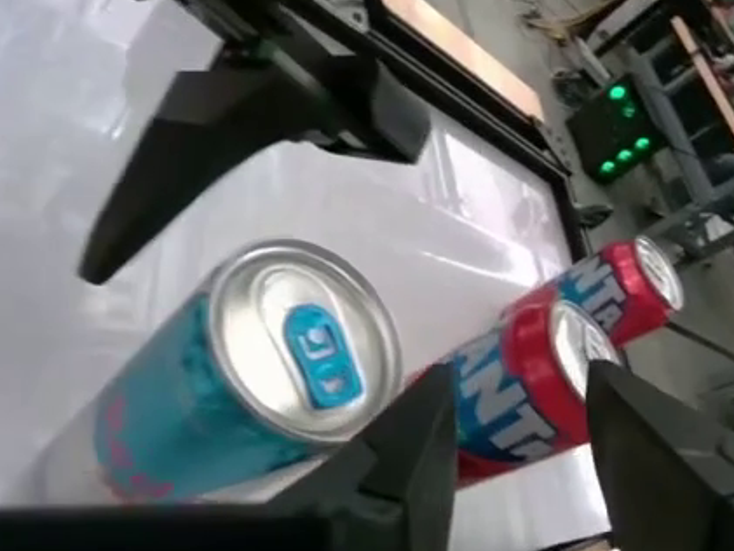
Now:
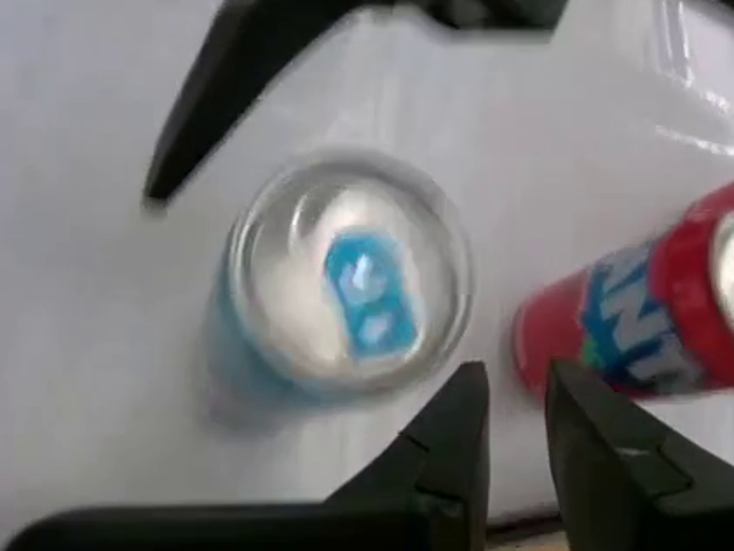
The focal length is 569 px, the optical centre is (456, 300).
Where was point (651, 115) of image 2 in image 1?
[464, 237]
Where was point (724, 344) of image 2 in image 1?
[571, 407]
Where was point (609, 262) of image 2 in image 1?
[462, 352]
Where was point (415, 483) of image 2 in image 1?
on the gripper
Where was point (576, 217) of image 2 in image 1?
[414, 320]
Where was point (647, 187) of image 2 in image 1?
[468, 295]
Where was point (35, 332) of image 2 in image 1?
out of view
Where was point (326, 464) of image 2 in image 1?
out of view
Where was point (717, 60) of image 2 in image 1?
[507, 195]
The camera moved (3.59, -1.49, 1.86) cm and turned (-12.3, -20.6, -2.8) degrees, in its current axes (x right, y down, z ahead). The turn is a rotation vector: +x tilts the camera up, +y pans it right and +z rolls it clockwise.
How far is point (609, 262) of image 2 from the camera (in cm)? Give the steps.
Same point in image 1: (462, 352)
Lens distortion: small
Without the rotation = (462, 352) rotated by (12.3, 20.6, 2.8) degrees = (678, 233)
Disparity in x = 678 - 609 = 69 px
Pixels from centre = 678 - 456 = 222 px
Depth = (focal length * move right - pixels from centre * move ahead) / disparity = (569 * 3.59 - 222 * 1.86) / 69 = (2042.71 - 412.92) / 69 = 1629.79 / 69 = 23.6 cm
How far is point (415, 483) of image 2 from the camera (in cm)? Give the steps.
Same point in image 1: it moves with the camera, so can't triangulate
Estimated depth: about 6.3 cm
